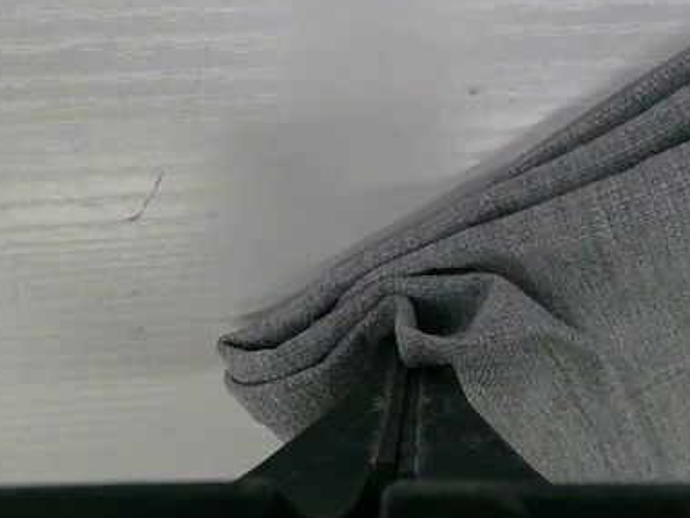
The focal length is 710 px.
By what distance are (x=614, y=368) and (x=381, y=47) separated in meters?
0.08

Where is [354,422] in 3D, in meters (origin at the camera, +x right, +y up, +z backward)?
(0.001, -0.023, -0.098)

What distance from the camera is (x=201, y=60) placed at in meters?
0.12

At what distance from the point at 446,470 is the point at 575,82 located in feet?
0.25

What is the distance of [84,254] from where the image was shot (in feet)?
0.47

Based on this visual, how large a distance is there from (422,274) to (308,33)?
49 millimetres

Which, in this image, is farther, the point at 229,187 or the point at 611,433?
the point at 611,433

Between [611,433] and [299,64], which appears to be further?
[611,433]

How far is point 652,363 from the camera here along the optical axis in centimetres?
14.8

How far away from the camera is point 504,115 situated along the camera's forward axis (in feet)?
0.41

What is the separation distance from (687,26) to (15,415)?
15.7cm

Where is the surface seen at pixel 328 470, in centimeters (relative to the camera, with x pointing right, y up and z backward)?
(-0.2, -2.4, -8.2)

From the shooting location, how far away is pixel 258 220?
13.9 centimetres

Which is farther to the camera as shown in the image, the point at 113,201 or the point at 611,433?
the point at 611,433

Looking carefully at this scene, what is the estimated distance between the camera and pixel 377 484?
7.6 centimetres

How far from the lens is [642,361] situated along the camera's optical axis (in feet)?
0.49

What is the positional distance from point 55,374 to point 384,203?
8.0cm

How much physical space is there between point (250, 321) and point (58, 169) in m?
0.05

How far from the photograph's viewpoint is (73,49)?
0.12 metres

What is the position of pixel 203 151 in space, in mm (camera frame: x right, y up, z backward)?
(-25, 19, -132)

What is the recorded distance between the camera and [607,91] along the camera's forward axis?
0.12 m
